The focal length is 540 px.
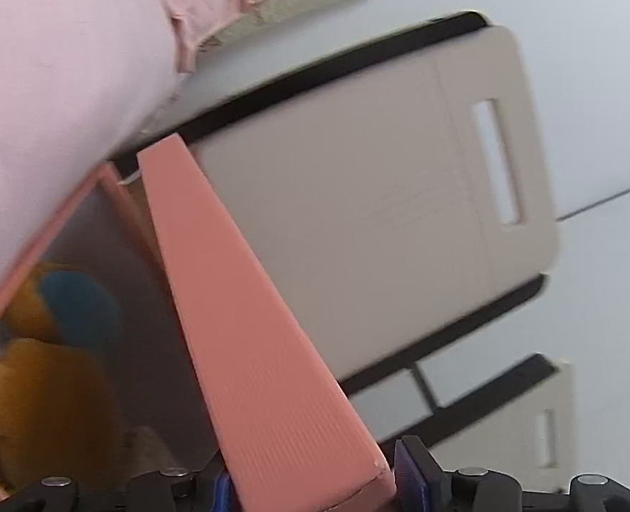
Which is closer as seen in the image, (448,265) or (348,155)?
(348,155)

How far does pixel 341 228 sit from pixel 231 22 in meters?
0.71

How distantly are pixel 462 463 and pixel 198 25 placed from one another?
77.9 cm

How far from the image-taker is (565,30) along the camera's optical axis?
4.441 ft

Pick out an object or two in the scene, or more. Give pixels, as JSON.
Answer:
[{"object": "pink box", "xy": [255, 339]}]

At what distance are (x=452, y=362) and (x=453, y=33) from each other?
36.16 inches

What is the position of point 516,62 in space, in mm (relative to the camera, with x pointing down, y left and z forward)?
(-206, -207, 514)

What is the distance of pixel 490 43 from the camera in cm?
49.7

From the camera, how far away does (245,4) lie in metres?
1.05

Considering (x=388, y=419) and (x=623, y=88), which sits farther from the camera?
(x=623, y=88)

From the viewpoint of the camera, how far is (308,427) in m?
0.12

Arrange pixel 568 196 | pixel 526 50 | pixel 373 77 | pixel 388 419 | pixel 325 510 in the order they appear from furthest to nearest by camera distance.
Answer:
pixel 568 196 > pixel 526 50 > pixel 388 419 > pixel 373 77 > pixel 325 510

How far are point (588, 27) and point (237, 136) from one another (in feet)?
4.52

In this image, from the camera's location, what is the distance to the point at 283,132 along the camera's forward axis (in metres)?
0.47

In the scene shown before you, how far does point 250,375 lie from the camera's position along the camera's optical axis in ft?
0.47

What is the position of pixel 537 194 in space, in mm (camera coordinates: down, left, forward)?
(-74, -250, 576)

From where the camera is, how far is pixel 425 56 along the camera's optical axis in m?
0.48

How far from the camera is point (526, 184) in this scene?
1.862 ft
